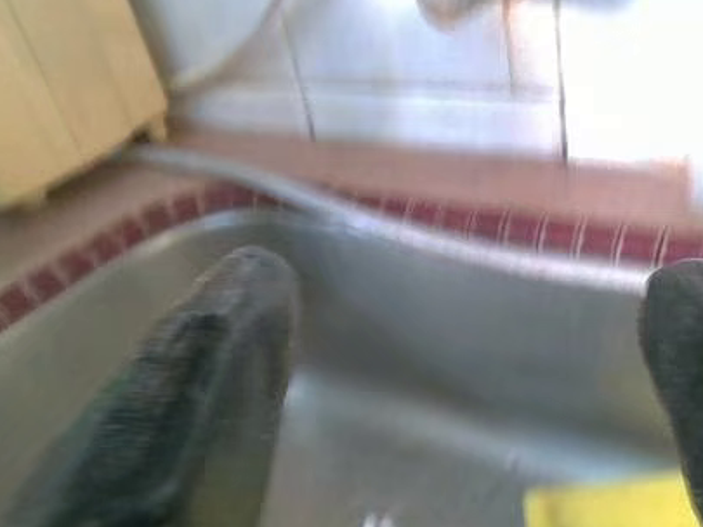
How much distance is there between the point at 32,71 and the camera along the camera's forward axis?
450 mm

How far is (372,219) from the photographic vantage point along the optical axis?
0.382 m

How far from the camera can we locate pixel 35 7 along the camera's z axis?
1.468 ft

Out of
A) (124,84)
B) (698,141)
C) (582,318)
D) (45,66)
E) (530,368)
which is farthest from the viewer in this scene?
(124,84)

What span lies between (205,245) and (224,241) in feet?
0.039

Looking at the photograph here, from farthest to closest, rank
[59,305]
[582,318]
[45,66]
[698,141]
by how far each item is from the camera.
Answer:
[45,66] → [59,305] → [582,318] → [698,141]

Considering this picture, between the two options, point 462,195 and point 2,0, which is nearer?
point 462,195

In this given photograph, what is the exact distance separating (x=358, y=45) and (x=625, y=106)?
0.171 metres

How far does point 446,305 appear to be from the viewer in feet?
1.237

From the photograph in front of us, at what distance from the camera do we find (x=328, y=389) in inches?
18.56

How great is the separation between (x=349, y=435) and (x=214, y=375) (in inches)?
15.85

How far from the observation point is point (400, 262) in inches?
14.99

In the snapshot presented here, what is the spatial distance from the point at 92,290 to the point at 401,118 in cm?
21.3

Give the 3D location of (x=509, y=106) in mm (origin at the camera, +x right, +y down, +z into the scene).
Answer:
(91, -91, 394)

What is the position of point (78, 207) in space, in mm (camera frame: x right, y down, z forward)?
(-176, -37, 475)

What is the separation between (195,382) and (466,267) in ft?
0.960

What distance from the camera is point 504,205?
0.361 m

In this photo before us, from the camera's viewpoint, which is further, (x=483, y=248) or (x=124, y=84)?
(x=124, y=84)

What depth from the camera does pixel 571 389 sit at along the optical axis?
356mm

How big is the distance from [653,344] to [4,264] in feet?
1.358

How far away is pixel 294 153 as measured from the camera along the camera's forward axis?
0.477 meters

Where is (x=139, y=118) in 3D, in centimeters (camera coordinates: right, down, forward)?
(-15.1, -10.5, 52.0)

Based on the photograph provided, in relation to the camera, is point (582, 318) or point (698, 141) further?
point (582, 318)
